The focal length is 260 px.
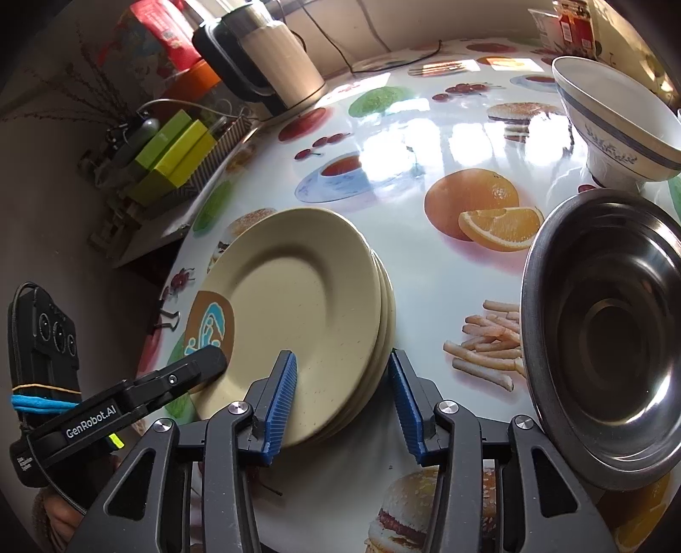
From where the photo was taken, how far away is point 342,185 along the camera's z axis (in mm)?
212

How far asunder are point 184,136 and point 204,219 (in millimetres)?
248

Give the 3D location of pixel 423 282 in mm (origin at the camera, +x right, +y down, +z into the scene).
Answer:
(46, -4, 140)

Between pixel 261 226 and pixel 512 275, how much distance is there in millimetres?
159

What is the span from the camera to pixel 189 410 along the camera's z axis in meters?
0.183

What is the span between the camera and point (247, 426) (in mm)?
73

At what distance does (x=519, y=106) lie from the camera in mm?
163

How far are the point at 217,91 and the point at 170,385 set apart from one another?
0.651 meters

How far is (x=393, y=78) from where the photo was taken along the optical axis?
29.3 cm

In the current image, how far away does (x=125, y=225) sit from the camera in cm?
63.1

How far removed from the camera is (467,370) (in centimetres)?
10.9

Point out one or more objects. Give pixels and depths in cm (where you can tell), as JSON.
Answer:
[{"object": "steel bowl", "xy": [604, 336]}, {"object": "kettle", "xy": [264, 64]}, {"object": "bench", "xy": [425, 141], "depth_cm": 19.3}, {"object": "blue band", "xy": [616, 135]}]

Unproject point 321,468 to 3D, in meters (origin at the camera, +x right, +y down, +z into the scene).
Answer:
(-0.010, 0.097, 0.117)

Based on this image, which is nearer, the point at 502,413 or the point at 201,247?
the point at 502,413

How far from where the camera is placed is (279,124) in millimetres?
380

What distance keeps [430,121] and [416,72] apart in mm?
182

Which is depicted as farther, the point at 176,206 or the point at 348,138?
the point at 176,206

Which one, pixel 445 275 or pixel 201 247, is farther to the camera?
pixel 201 247
